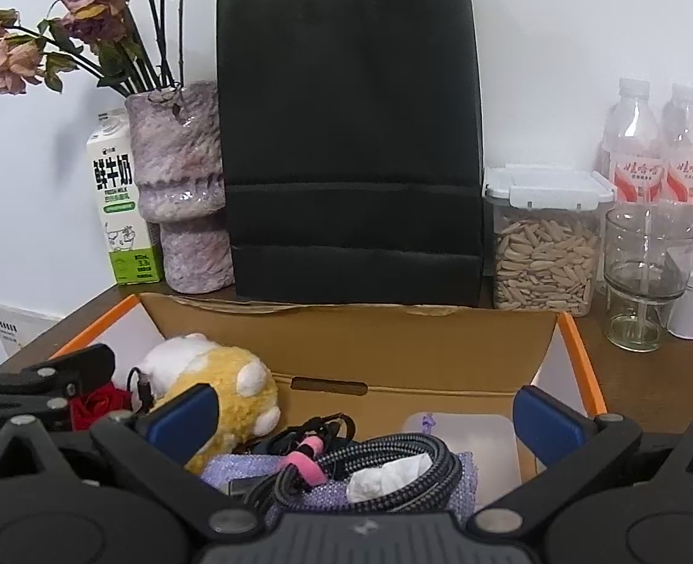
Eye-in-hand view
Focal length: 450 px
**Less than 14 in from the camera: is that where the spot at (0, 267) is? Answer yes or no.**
no

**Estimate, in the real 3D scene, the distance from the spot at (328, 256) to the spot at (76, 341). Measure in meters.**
I'd say 0.245 m.

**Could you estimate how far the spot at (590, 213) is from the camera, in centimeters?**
I'd say 34.7 cm.

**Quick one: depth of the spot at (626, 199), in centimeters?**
Approximately 36.0 cm.

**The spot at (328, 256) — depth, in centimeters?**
43.9 cm, roughly.

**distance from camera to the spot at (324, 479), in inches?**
About 7.5 in.

